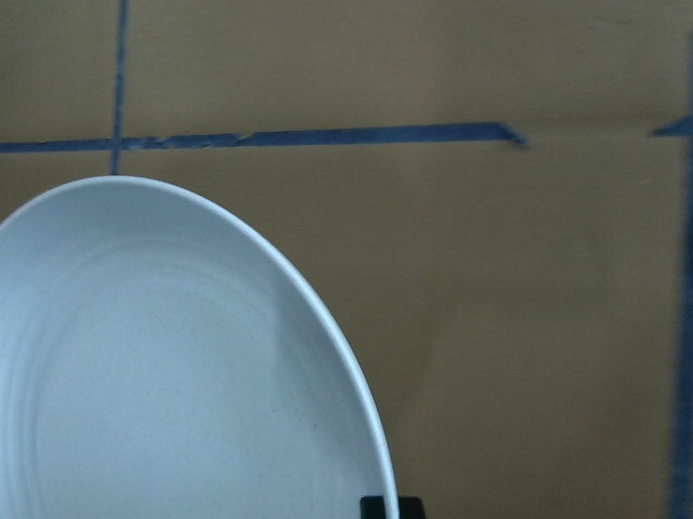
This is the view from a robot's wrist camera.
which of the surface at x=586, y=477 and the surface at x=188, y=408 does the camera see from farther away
the surface at x=586, y=477
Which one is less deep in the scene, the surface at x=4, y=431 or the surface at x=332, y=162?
the surface at x=4, y=431
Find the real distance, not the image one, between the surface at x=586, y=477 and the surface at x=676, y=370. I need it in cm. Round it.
approximately 7 cm
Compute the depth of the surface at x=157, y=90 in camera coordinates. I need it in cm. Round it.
approximately 38 cm
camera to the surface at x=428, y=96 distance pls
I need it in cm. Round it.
approximately 29 cm
